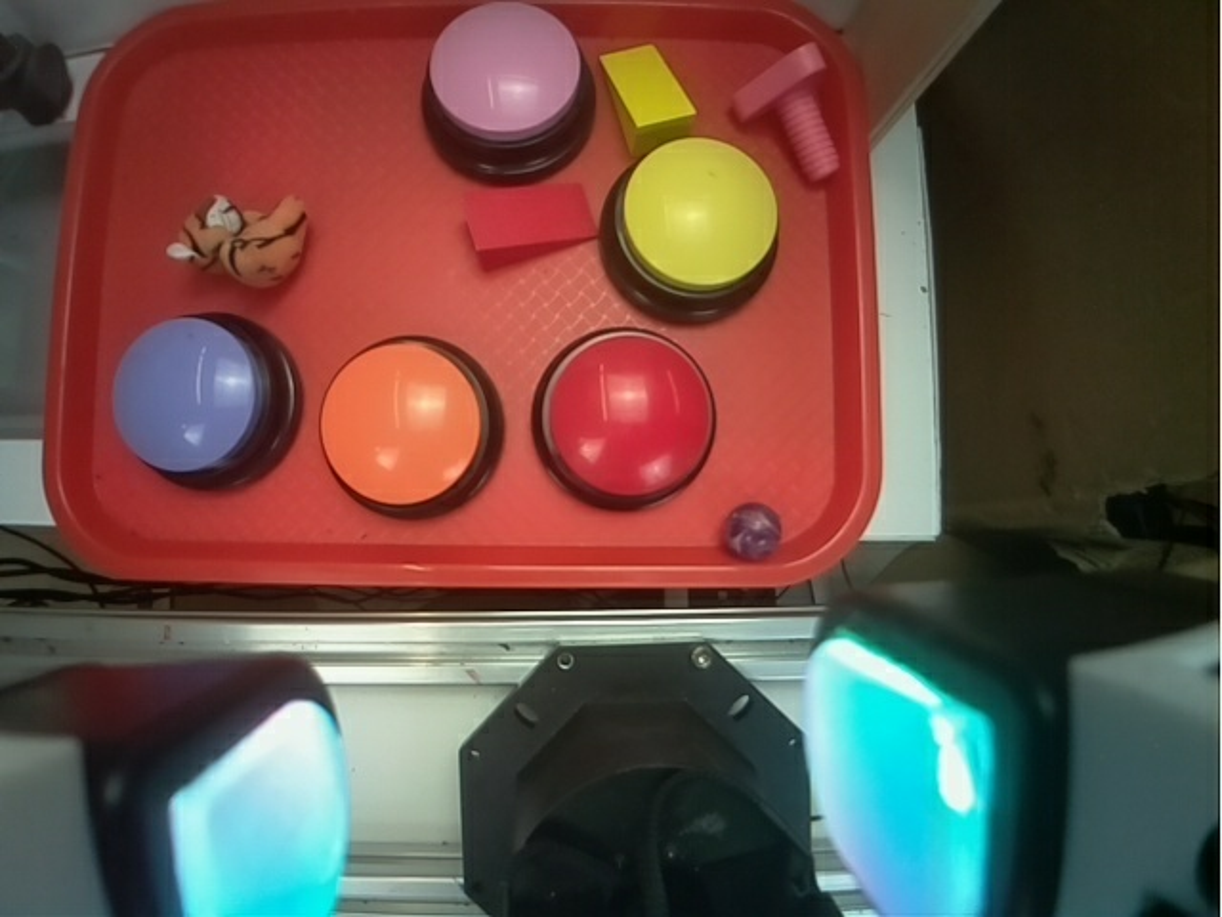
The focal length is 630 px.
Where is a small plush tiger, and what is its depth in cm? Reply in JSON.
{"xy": [241, 239], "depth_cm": 27.6}
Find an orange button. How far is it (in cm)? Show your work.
Pixel: (403, 421)
Edges: (321, 427), (501, 427)
Size in pixels = 501 − 321 = 180 px
Actual size ≈ 7.7 cm
Depth = focal length × actual size / size in pixels = 630 × 7.7 / 180 = 26.9 cm
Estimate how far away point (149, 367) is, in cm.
26.9
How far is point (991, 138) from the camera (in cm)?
28.3
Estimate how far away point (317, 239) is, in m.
0.302
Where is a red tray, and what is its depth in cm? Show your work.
Pixel: (115, 172)
Edges: (56, 294), (875, 294)
Size in pixels = 875 − 56 = 819 px
Actual size ≈ 39.6 cm
Depth = focal length × actual size / size in pixels = 630 × 39.6 / 819 = 30.5 cm
